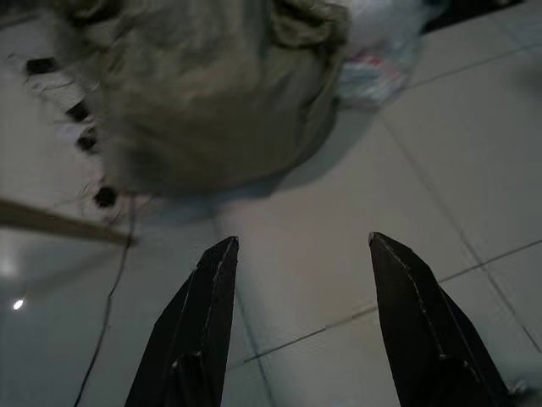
What's the depth of the surface at <469, 203> in this frame, in cm? Use a full sentence.
The surface at <469, 203> appears at a camera distance of 88 cm.

Is the surface at <190, 46> further away from the camera than the surface at <51, 178>?
No.

What's the distance to the surface at <472, 234> from the camera position, in cm? Use a full sentence.
The photo places the surface at <472, 234> at a depth of 85 cm.

how far away is the surface at <71, 170> from the surface at <51, 178>
Give it in cm. Use a full sentence.
The real-world distance between the surface at <51, 178> and the surface at <71, 170> is approximately 6 cm.

What distance is the surface at <80, 122> from the camera at, in cm? Use a full sentence.
Relative to the camera, the surface at <80, 122> sits at a depth of 106 cm.

